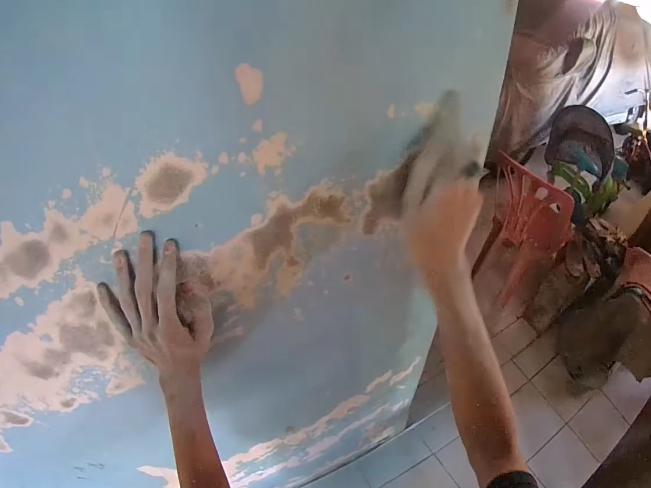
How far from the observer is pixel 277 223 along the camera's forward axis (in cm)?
33.2

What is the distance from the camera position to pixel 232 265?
0.34m

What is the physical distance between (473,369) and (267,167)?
27.2 centimetres

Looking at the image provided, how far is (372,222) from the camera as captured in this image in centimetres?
39.7

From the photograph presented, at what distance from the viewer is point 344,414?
787 mm

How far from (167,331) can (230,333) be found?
106 mm

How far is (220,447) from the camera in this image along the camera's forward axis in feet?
1.93

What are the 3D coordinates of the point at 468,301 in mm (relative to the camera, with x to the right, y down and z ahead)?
(138, 57, 324)

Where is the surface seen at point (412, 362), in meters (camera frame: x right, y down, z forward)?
(0.202, 0.281, 0.793)

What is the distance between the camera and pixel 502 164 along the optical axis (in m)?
1.36

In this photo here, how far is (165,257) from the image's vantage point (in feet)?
0.91

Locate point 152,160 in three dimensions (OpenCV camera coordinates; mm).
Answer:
(-128, -60, 232)

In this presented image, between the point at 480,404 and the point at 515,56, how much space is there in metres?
2.40

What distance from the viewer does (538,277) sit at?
4.978ft

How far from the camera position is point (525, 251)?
5.167 feet

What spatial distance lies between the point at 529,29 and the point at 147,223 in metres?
2.59
